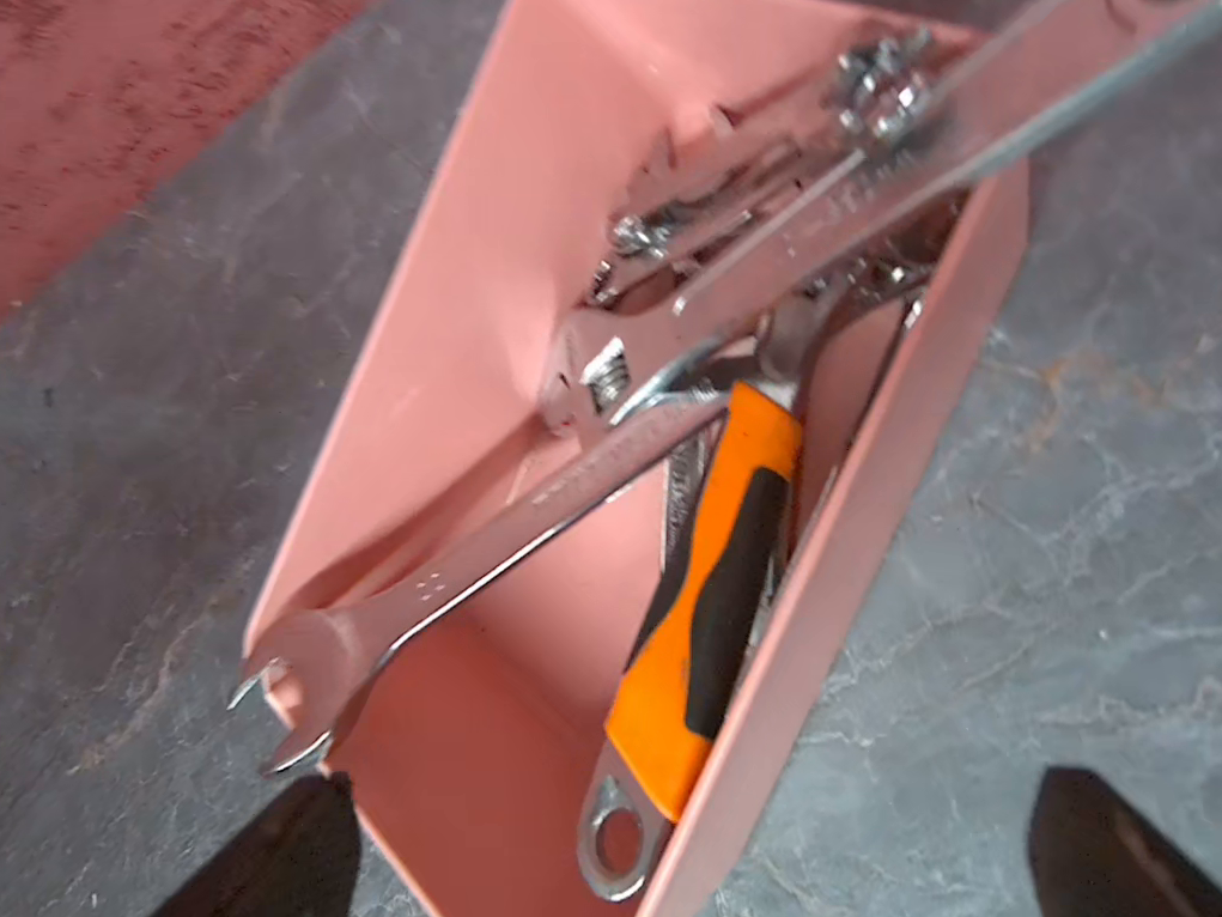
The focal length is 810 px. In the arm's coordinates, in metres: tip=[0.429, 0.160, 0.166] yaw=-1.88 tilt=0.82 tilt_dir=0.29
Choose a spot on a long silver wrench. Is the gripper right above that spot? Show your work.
Long silver wrench: at (978, 158)
Going straight down, the gripper lands at: (981, 654)
Error right in the image ≈ 0.023 m
Error up in the image ≈ 0.102 m
Image right, in the arm's axes = (cos(yaw), sin(yaw)) = (cos(-1.88), sin(-1.88)) = (-0.304, -0.953)
Image up, in the arm's axes = (-sin(yaw), cos(yaw)) = (0.953, -0.304)
Move = error right * image right + error up * image up = 0.023 * (-0.304, -0.953) + 0.102 * (0.953, -0.304) = (0.090, -0.053) m
Target = tip + move = (0.429, 0.160) + (0.090, -0.053) = (0.519, 0.107) m
Length of the move = sqrt(0.090^2 + (-0.053)^2) = 0.104 m
Lined up (within 0.02 m)? 0.104 >= 0.02, so no
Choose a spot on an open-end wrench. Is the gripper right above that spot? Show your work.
Open-end wrench: at (493, 556)
Going straight down, the gripper lands at: (981, 654)
Error right in the image ≈ -0.123 m
Error up in the image ≈ 0.025 m
Image right, in the arm's axes = (cos(yaw), sin(yaw)) = (cos(-1.88), sin(-1.88)) = (-0.304, -0.953)
Image up, in the arm's axes = (-sin(yaw), cos(yaw)) = (0.953, -0.304)
Move = error right * image right + error up * image up = -0.123 * (-0.304, -0.953) + 0.025 * (0.953, -0.304) = (0.061, 0.110) m
Target = tip + move = (0.429, 0.160) + (0.061, 0.110) = (0.490, 0.270) m
Length of the move = sqrt(0.061^2 + 0.110^2) = 0.126 m
Lined up (within 0.02 m)? 0.126 >= 0.02, so no
